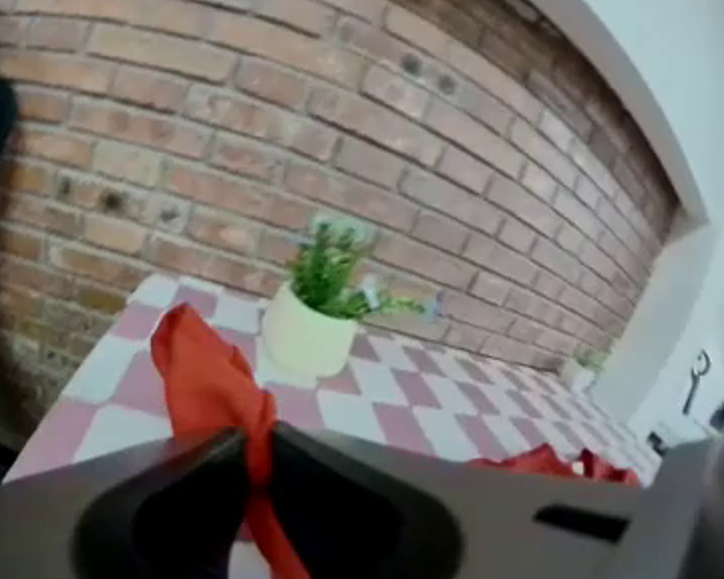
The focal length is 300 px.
From the camera, how far is point (435, 125)? Roughly is fine. Reply in plain English.
19 inches, roughly.

What's the straight distance from point (435, 125) over to point (165, 296)? Roughly is fine. Reply in plain English.
20 inches

What's the camera depth reading for point (147, 135)? Roughly is fine. Reply in plain English.
Close to 13 inches.

Depth reading at point (87, 33)? Roughly is fine. Reply in plain English.
It's about 9 inches away.

Work out how far point (87, 33) is from point (147, 135). Roughly is fine. Reply in plain English.
Roughly 8 inches.

Which object has the greater depth, point (165, 296) or point (137, 310)? Reply in plain English.
Looks like point (165, 296).

